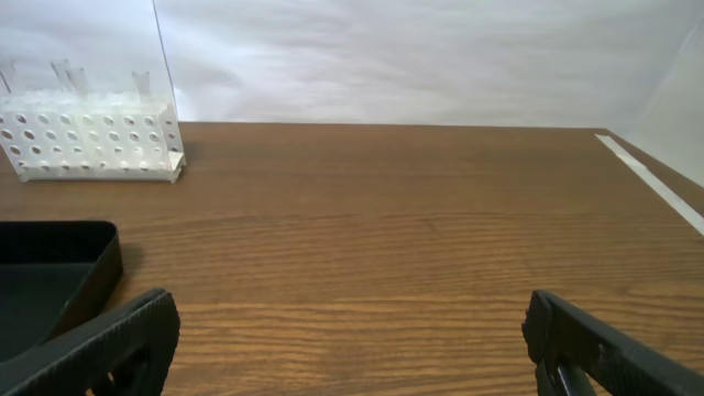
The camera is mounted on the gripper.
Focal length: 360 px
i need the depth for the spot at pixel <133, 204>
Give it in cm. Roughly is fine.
Approx. 40 cm

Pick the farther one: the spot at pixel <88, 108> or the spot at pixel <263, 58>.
The spot at pixel <263, 58>

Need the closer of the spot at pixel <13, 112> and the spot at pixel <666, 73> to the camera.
The spot at pixel <13, 112>

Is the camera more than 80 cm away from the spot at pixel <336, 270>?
No

